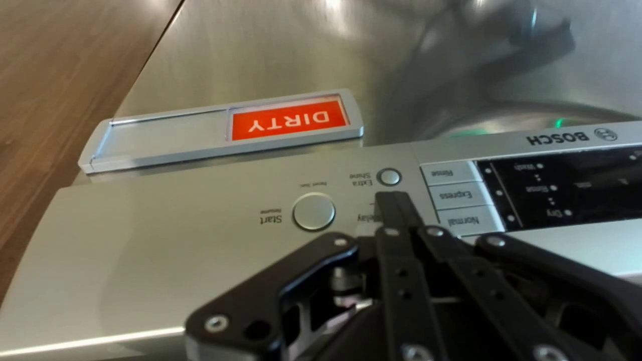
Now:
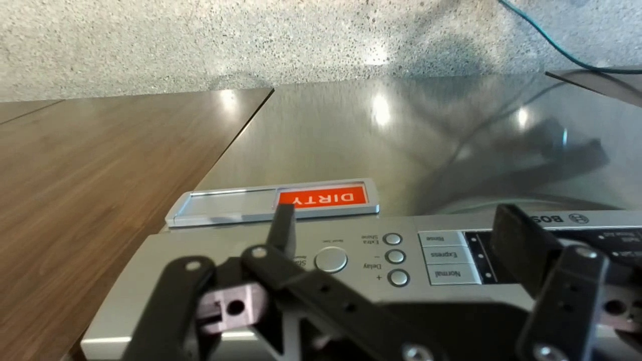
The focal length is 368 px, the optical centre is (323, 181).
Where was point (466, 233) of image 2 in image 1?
[478, 163]
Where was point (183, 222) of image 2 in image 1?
[105, 167]
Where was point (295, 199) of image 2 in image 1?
[254, 124]
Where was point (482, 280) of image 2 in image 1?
[505, 225]
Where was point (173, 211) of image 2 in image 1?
[89, 150]
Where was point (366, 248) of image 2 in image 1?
[357, 193]
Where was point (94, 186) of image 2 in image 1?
out of view
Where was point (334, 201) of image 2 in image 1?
[305, 124]
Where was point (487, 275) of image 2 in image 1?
[510, 218]
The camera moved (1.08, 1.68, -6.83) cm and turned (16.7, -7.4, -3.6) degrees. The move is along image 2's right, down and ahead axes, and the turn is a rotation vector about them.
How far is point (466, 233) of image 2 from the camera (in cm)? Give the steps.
Same point in image 1: (478, 163)
Lens distortion: small
With the camera's turn undone = (478, 163) rotated by (-16.7, 7.4, 3.6) degrees = (542, 287)
Shift in x = 542 - 466 = 76 px
Pixels from centre = 542 - 323 = 219 px
Depth = (focal length × move right - pixels from centre × move ahead) / shift = (368 × 1.08 - 219 × (-6.83)) / 76 = (397.44 - (-1495.77)) / 76 = 1893.21 / 76 = 24.9 cm
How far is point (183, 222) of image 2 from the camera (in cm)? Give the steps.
Same point in image 1: (105, 167)
Lens distortion: small
With the camera's turn undone = (105, 167) rotated by (-16.7, 7.4, 3.6) degrees = (158, 262)
Shift in y = 262 - 222 = 40 px
Pixels from centre = 262 - 181 = 81 px
Depth = (focal length × move down - pixels from centre × move ahead) / shift = (368 × 1.68 - 81 × (-6.83)) / 40 = (618.24 - (-553.23)) / 40 = 1171.47 / 40 = 29.3 cm
